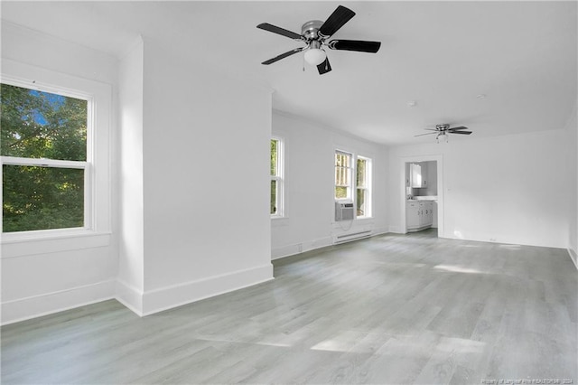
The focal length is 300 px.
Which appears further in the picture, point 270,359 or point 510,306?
point 510,306

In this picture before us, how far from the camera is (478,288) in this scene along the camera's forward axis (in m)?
3.62

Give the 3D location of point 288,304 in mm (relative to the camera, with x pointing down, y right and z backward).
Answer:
(1154, -5, -3074)

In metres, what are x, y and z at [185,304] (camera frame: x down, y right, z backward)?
(1.13, -1.05, -3.02)

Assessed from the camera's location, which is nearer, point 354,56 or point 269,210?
point 354,56

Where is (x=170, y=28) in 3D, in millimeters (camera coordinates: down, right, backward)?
(-1447, -1048, -2623)

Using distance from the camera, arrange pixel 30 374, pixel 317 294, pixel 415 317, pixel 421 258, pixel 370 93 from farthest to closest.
pixel 421 258
pixel 370 93
pixel 317 294
pixel 415 317
pixel 30 374

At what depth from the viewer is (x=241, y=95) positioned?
3.62 metres

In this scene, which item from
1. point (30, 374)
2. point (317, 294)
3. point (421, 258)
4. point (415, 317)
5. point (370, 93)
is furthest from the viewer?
point (421, 258)

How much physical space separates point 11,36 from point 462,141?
8.32 meters

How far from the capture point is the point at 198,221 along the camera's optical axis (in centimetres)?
318

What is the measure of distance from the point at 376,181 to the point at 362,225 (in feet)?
4.61

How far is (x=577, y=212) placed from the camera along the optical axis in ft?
15.4

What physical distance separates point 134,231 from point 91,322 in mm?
840

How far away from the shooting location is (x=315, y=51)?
237cm

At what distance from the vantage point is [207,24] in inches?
100

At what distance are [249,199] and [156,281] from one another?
1395 millimetres

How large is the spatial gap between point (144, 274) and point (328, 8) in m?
2.78

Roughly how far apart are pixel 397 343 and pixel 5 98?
12.9 feet

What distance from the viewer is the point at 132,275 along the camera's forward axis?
295cm

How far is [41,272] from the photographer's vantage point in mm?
2758

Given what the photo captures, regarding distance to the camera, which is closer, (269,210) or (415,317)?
(415,317)

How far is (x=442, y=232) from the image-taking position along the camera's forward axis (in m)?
7.77
